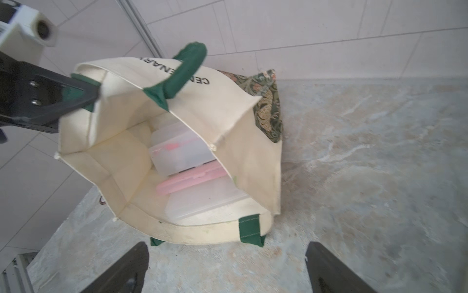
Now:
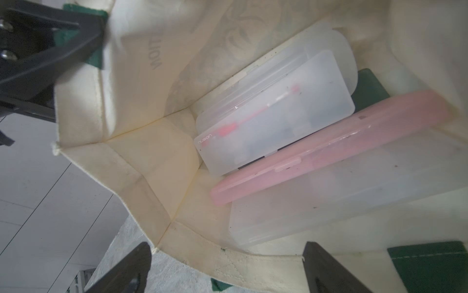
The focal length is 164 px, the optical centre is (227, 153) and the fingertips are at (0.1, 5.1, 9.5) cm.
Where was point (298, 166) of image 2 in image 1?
[204, 176]
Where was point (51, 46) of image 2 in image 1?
[61, 97]
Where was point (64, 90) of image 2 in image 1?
[65, 120]
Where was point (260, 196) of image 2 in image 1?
[186, 191]
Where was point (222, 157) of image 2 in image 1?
[168, 163]
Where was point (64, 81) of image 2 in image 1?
[66, 116]
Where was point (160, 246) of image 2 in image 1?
[119, 216]
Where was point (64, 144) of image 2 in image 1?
[62, 153]
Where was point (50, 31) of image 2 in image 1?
[60, 86]
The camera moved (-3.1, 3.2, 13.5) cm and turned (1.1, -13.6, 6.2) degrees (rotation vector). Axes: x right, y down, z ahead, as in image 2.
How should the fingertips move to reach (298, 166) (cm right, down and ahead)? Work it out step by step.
Same point in image 1: (204, 176)
Lens distortion: small
Corrected for the turn = (204, 176) rotated by (-1.1, 13.6, -6.2) degrees = (246, 179)
Shift in x = 246 - 298 = -52 px
Pixels from centre = 246 - 227 = 19 px
Depth = (focal length × move right - pixels from centre × move ahead) / shift = (164 × (-3.1) - 19 × 13.5) / (-52) = (-508.4 - 256.5) / (-52) = -764.9 / (-52) = 14.7 cm
Right of the camera ≈ 6.4 cm
Down from the camera ≈ 1.0 cm
Offset = (right, down, depth) - fingertips = (6.4, 1.0, 14.7) - (0.1, 5.1, 9.5) = (6.3, -4.1, 5.2) cm
Between the fingers? no
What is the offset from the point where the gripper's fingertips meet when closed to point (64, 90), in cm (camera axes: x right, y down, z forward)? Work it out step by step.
Same point in image 1: (65, 120)
Lens distortion: small
Corrected for the turn = (65, 120) rotated by (-1.1, 13.6, -6.2) degrees = (127, 141)
Shift in x = 127 - 64 = 63 px
Pixels from centre = 127 - 227 = -100 px
Depth = (focal length × move right - pixels from centre × move ahead) / shift = (164 × (-3.1) - (-100) × 13.5) / 63 = (-508.4 - (-1350)) / 63 = 841.6 / 63 = 13.4 cm
Right of the camera ≈ -13.3 cm
Down from the camera ≈ -4.9 cm
Offset = (right, down, depth) - fingertips = (-13.3, -4.9, 13.4) - (0.1, 5.1, 9.5) = (-13.4, -10.0, 3.9) cm
Between the fingers? no
